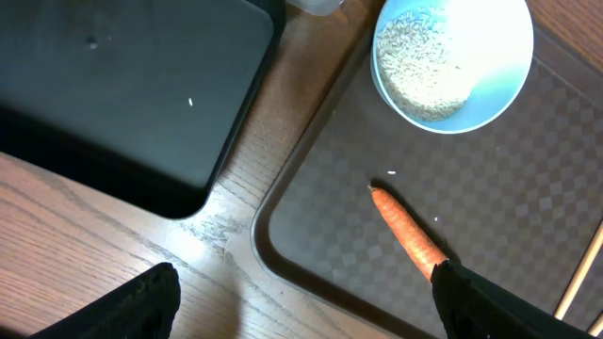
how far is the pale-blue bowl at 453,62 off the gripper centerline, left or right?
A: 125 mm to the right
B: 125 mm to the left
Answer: A
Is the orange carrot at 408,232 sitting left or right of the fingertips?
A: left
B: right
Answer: B
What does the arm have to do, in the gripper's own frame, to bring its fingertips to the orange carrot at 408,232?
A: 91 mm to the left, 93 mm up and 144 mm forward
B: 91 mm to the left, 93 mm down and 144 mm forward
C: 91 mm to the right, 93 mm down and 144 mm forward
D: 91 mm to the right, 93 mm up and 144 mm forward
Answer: C
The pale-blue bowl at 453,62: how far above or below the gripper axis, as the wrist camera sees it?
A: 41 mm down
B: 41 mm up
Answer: B
